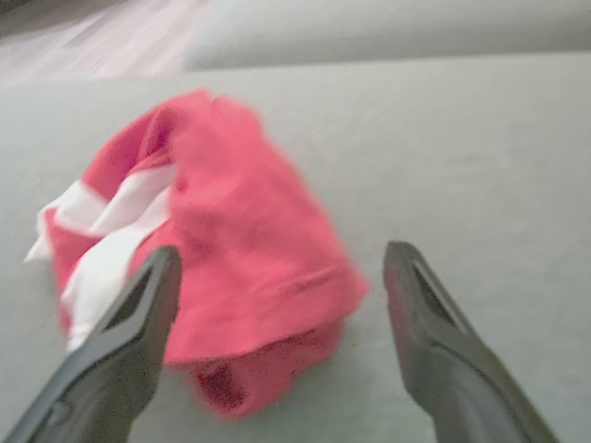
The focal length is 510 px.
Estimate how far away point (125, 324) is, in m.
0.087
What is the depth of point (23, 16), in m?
2.404
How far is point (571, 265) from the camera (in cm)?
23.7
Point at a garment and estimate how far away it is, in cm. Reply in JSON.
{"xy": [189, 185], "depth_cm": 20.4}
